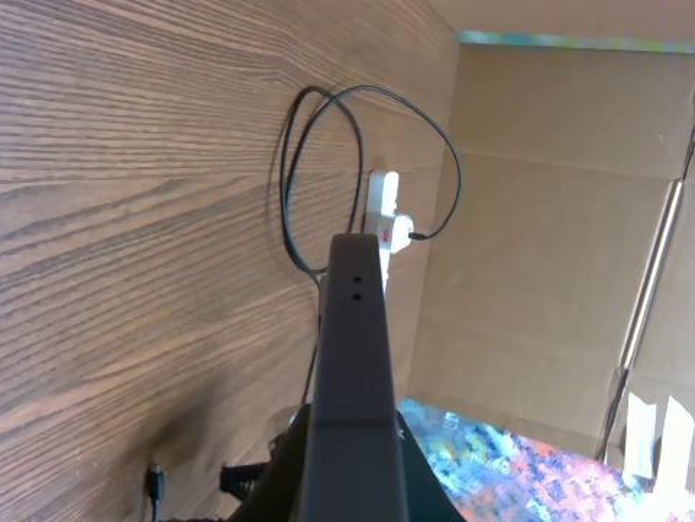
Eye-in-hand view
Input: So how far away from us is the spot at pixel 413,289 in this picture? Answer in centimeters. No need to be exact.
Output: 99cm, roughly.
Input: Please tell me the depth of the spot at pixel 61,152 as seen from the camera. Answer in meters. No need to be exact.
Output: That's 0.25m.
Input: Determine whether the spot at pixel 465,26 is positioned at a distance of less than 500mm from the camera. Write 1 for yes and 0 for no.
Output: 0
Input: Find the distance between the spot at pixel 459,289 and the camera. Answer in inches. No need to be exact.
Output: Looks like 41in.
